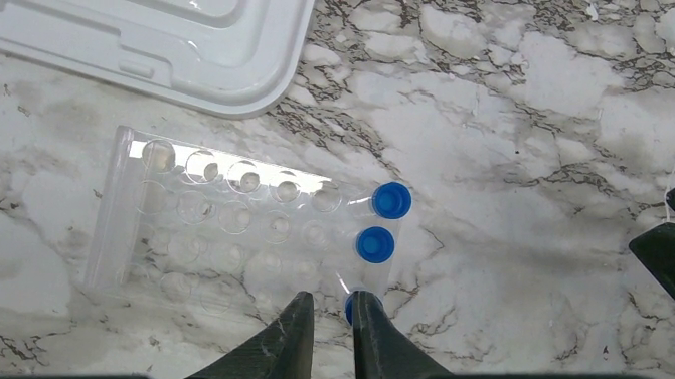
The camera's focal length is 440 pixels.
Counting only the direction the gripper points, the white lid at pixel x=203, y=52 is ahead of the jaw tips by 12.7 centimeters.
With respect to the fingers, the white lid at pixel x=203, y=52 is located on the left.
